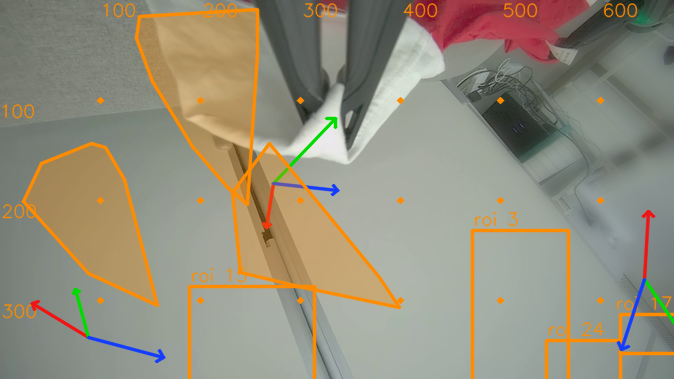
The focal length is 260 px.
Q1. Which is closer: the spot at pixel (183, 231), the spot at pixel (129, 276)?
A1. The spot at pixel (129, 276).

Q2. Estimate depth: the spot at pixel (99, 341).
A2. 0.391 m.

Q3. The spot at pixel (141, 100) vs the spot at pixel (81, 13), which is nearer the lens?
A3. The spot at pixel (81, 13).

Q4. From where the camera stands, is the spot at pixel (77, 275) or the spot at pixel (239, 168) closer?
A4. The spot at pixel (77, 275).

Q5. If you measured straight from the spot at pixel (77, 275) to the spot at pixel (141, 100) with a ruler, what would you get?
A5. 0.345 m.

